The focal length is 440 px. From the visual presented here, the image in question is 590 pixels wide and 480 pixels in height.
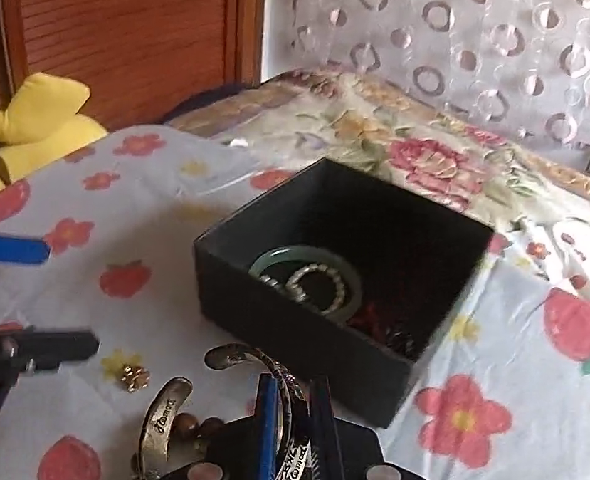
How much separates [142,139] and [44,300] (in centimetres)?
24.0

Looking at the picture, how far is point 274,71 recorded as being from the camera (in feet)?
7.60

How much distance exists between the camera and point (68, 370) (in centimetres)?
21.7

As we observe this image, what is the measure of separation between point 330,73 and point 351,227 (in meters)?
1.18

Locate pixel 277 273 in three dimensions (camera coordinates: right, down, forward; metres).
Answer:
(-0.011, 0.022, 0.283)

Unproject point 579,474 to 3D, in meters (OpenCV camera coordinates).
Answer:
(0.157, 0.124, 0.177)

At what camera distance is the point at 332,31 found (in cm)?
203.5

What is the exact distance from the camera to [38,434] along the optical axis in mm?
183

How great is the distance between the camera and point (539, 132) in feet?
5.72

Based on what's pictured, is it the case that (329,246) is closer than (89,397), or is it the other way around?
(89,397)

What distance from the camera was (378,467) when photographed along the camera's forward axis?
0.08 meters

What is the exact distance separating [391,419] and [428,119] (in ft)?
3.96

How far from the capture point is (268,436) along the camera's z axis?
91 mm

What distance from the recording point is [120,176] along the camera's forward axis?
15.07 inches

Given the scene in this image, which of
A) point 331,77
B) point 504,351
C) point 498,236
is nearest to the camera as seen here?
point 504,351

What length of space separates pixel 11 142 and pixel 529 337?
29.72 inches

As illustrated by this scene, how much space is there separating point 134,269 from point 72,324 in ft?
0.20

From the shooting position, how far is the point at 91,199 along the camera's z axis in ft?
1.16

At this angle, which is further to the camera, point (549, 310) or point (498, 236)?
point (498, 236)

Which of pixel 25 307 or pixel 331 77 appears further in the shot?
pixel 331 77

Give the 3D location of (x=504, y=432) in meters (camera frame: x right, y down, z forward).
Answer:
(0.114, 0.102, 0.202)

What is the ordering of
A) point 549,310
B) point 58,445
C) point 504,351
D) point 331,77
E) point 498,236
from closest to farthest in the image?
point 58,445
point 504,351
point 549,310
point 498,236
point 331,77

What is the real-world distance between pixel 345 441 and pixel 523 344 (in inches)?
8.43
